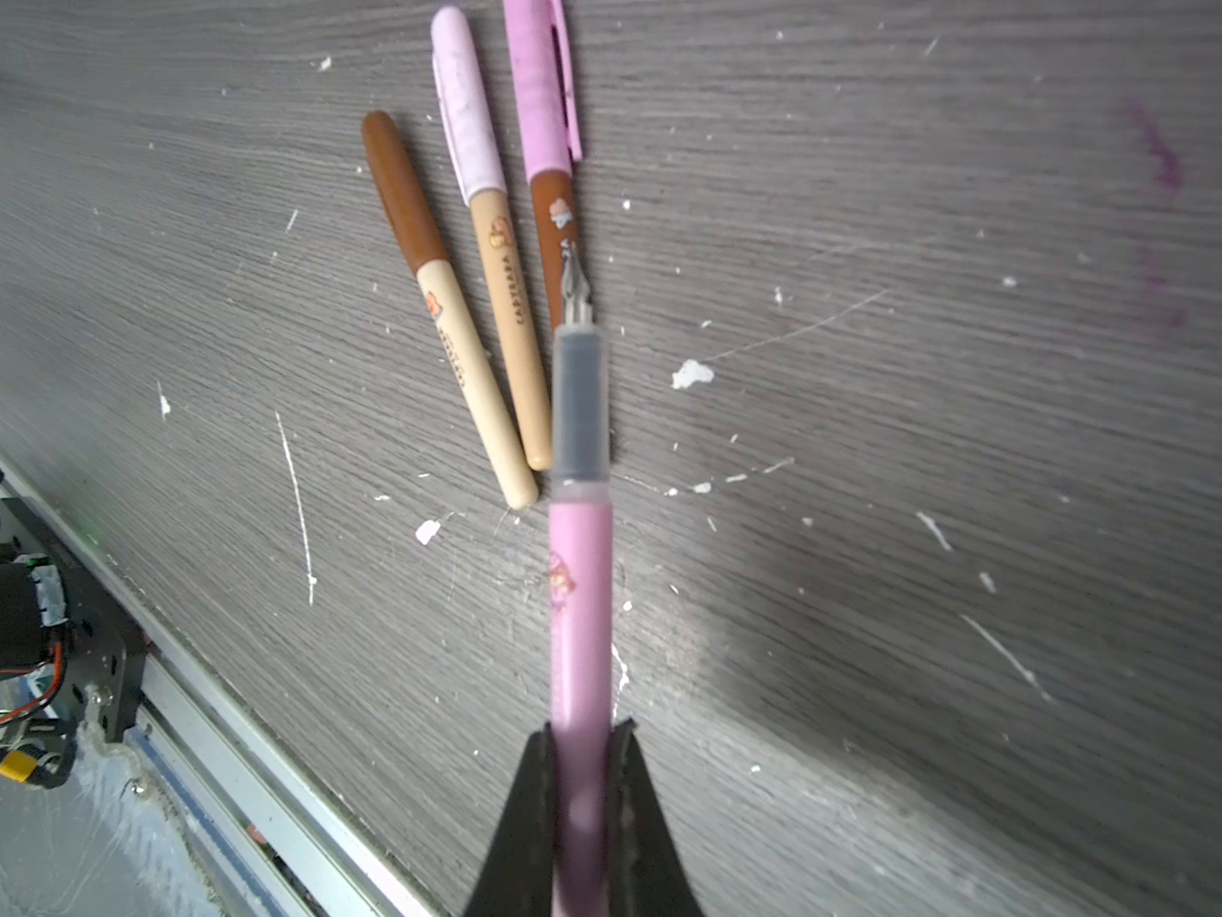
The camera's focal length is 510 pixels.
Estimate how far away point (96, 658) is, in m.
0.284
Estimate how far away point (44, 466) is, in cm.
34.6
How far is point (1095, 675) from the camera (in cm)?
10.1
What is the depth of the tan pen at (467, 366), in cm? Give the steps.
True size ≈ 13.7 cm
Edge pixels: (369, 114), (523, 507)
Size in pixels = √((523 − 369)² + (507 − 114)²) = 422 px
Depth = focal length × true size ÷ size in pixels = 510 × 13.7 ÷ 422 = 16.6 cm
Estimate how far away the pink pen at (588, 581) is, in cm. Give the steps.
True size ≈ 1.1 cm
Edge pixels: (550, 581), (610, 581)
Size in pixels = 610 − 550 = 60 px
Depth = focal length × true size ÷ size in pixels = 510 × 1.1 ÷ 60 = 9.3 cm
